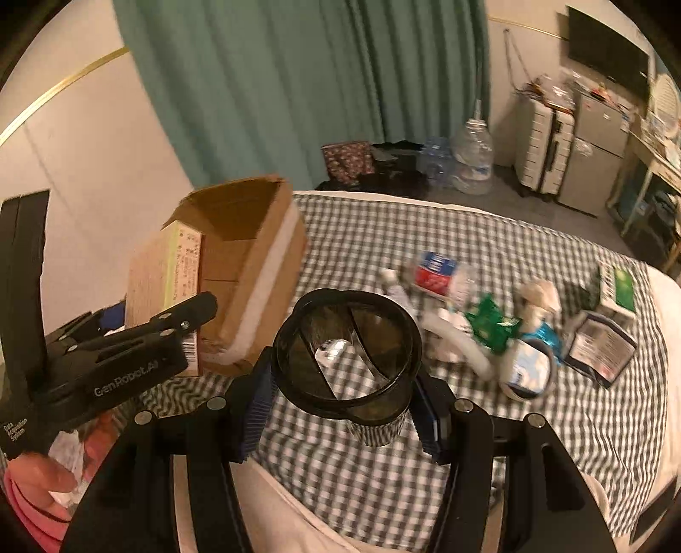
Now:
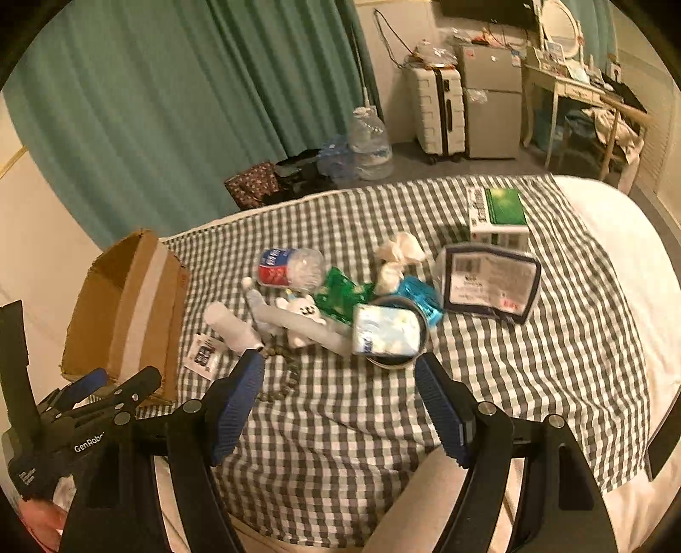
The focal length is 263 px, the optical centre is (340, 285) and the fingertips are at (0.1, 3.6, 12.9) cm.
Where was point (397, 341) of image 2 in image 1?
[534, 379]
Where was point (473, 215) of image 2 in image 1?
[604, 290]
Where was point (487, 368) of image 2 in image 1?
[577, 417]
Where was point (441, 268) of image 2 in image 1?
[572, 325]
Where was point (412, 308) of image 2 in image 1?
[547, 353]
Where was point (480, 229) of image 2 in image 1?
[608, 304]
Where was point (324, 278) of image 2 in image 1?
[471, 298]
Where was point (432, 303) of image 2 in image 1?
[555, 351]
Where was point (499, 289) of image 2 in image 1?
[603, 357]
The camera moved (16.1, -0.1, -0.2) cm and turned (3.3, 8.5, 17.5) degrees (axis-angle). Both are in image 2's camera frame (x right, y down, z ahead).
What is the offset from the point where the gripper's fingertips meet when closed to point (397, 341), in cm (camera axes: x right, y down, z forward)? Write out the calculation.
Match in image 1: (534, 379)
Lens distortion: too large to triangulate
Depth by eye ≈ 26.6 cm
Right of the camera ≈ 6.0 cm
Down from the camera ≈ 5.8 cm
Offset = (right, down, depth) - fingertips = (6.0, 5.8, 26.6) - (0.1, 3.6, 12.9) = (5.9, 2.2, 13.7) cm
Between the fingers? no
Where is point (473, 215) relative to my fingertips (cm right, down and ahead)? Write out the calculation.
Match in image 1: (604, 290)
Lens distortion: too large to triangulate
Depth by eye ≈ 28.2 cm
Right of the camera ≈ 16.1 cm
Down from the camera ≈ -8.4 cm
Offset = (right, down, depth) - fingertips = (16.1, -8.4, 28.2) - (0.1, 3.6, 12.9) = (16.0, -12.0, 15.3) cm
Between the fingers? no
